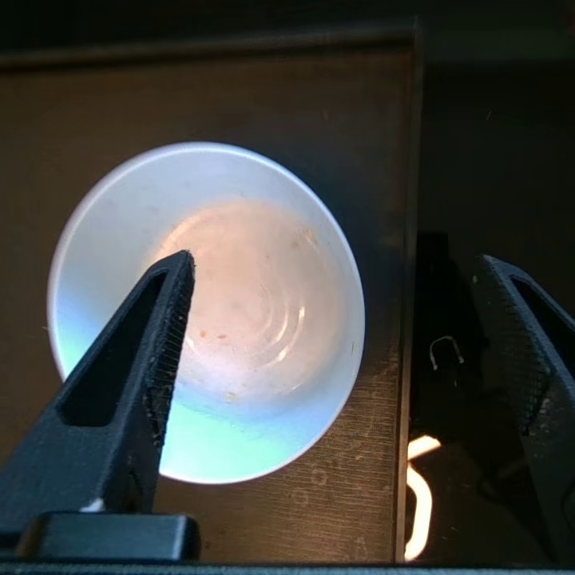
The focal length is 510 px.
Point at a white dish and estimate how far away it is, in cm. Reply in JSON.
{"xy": [204, 198], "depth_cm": 22.4}
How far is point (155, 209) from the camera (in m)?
0.221
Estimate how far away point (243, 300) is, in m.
0.233
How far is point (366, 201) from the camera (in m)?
0.215
